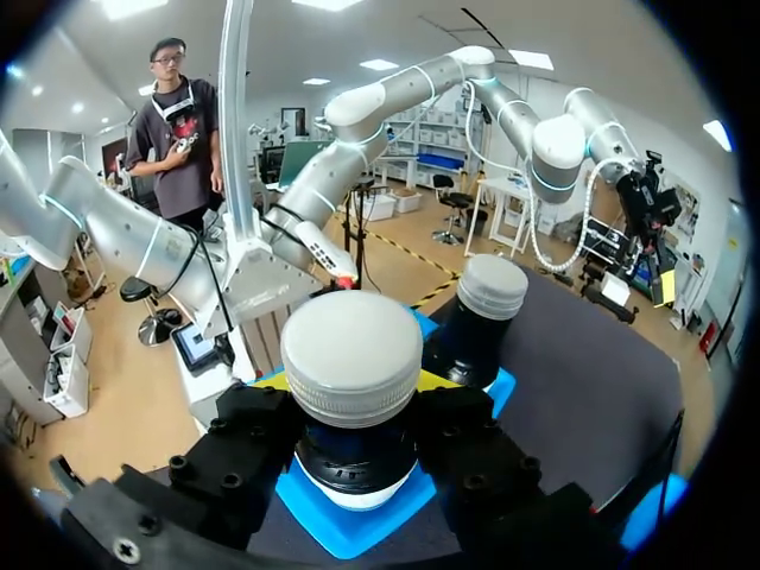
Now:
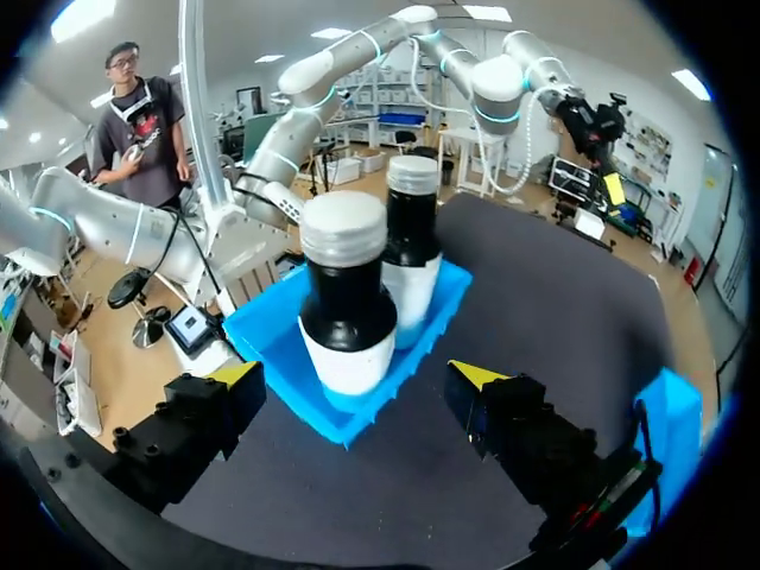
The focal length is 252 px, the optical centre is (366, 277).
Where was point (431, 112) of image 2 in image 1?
[470, 158]
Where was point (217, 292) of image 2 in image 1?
[229, 329]
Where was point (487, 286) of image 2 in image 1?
[520, 376]
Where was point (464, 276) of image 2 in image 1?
[508, 380]
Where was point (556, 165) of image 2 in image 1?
[587, 224]
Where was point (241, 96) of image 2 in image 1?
[285, 115]
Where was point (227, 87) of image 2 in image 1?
[272, 104]
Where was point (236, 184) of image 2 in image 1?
[266, 215]
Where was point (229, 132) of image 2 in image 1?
[269, 150]
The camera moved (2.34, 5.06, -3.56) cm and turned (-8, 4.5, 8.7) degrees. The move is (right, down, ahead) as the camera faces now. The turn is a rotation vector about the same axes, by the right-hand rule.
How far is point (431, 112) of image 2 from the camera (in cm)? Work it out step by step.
Match in image 1: (470, 158)
Lens distortion: too large to triangulate
Depth ≈ 330.8 cm
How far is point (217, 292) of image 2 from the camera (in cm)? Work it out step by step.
Match in image 1: (229, 329)
Lens distortion: too large to triangulate
Depth ≈ 43.9 cm
